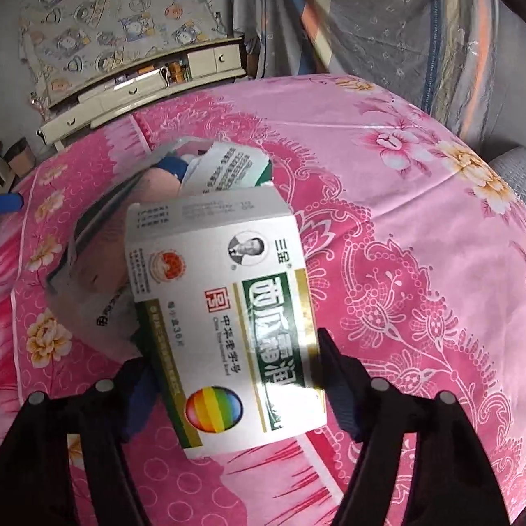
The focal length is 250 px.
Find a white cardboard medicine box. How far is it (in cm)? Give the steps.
Location: (225, 321)
Edge pixels: (146, 332), (311, 304)
Span in the image = √((311 - 146)² + (332 - 304)²) = 167 px
Physical span ≈ 6.1 cm
Depth = focal length × physical span / span in the image = 250 × 6.1 / 167 = 9.1 cm
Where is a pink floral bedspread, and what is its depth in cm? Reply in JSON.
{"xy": [426, 246], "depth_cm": 15.3}
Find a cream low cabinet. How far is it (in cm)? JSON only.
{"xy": [142, 86], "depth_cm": 156.8}
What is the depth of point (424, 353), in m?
0.12
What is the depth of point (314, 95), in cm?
29.2
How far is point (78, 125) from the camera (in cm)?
152.6
